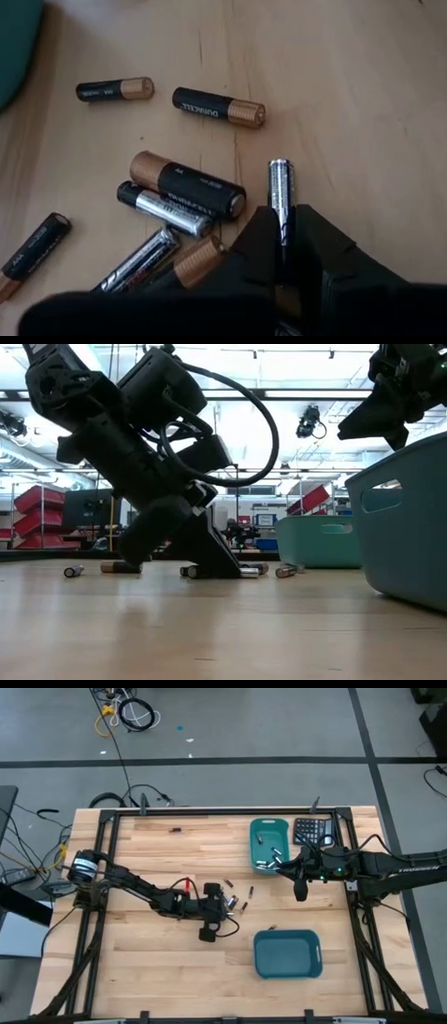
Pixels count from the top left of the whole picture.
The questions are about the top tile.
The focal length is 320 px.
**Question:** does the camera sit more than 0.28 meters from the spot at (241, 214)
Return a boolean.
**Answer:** False

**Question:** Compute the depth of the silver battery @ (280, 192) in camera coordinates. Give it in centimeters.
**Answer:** 10.8 centimeters.

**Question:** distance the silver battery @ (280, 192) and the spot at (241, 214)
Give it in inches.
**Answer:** 0.7 inches.

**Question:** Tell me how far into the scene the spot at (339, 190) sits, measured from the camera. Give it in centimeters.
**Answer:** 10.8 centimeters.

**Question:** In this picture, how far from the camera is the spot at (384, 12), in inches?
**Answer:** 5.0 inches.

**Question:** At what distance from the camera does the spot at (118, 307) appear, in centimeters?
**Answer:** 3.5 centimeters.

